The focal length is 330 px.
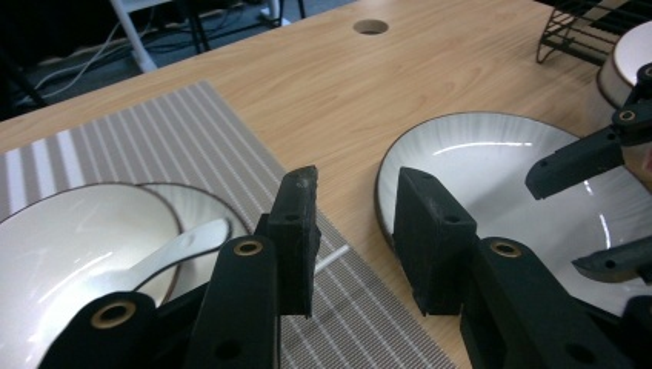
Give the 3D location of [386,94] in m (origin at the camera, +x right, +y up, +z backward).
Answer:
(0.066, 0.099, -0.365)

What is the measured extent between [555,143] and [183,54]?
180.3cm

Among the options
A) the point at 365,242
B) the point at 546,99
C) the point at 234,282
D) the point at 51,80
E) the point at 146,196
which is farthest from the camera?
the point at 51,80

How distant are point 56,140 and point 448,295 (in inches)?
15.87

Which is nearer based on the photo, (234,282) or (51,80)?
(234,282)

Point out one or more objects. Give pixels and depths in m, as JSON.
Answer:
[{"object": "white bowl", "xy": [68, 254], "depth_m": 0.194}, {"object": "dark-rimmed saucer", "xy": [205, 209], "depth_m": 0.242}]

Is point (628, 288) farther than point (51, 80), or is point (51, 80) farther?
point (51, 80)

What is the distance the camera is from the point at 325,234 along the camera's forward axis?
0.25 m

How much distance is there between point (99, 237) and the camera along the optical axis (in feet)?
0.66

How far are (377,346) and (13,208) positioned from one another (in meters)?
0.32

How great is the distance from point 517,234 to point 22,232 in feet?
1.00

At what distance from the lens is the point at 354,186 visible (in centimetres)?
28.1

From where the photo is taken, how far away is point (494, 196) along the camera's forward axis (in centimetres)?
25.7

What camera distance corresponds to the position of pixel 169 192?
0.25 m

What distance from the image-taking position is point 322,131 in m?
0.33

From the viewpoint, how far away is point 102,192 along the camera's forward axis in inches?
7.58

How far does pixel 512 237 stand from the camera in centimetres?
23.3

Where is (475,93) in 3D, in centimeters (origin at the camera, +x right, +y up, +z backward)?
(16.3, 10.0, -36.1)
